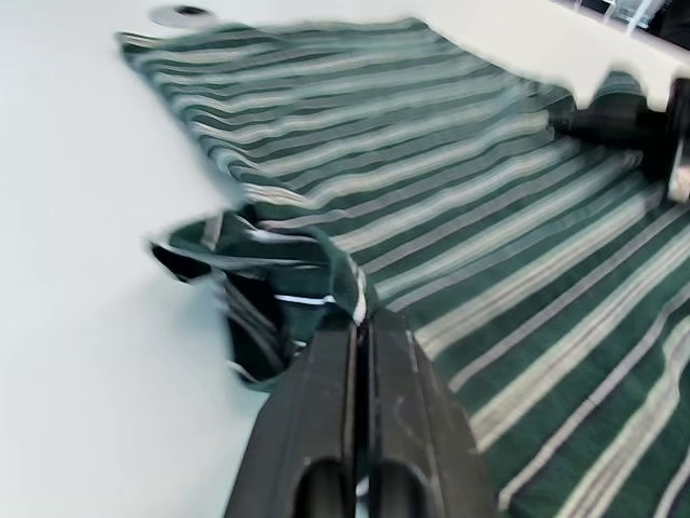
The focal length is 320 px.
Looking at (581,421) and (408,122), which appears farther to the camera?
(408,122)

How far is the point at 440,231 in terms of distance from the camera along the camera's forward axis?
0.600ft

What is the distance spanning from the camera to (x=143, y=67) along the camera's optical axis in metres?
0.236

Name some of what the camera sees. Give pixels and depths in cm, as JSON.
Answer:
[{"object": "cloth", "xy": [270, 270], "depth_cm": 10.8}]

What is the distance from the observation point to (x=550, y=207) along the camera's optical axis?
0.208m

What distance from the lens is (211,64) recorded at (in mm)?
251

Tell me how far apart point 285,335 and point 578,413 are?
0.122m

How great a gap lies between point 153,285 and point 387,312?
0.373 feet

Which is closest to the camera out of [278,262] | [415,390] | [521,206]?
[415,390]

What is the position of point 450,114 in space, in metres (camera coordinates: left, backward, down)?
(-0.077, -0.260, -0.132)

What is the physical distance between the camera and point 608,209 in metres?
0.214

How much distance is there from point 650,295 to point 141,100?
0.327 metres

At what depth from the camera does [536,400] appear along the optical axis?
0.437 ft

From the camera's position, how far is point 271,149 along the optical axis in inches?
7.98

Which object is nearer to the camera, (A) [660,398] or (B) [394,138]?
(A) [660,398]

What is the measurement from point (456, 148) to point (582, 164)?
0.096 m

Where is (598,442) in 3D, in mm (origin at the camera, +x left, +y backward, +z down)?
(-97, -128, 64)

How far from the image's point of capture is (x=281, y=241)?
104 mm
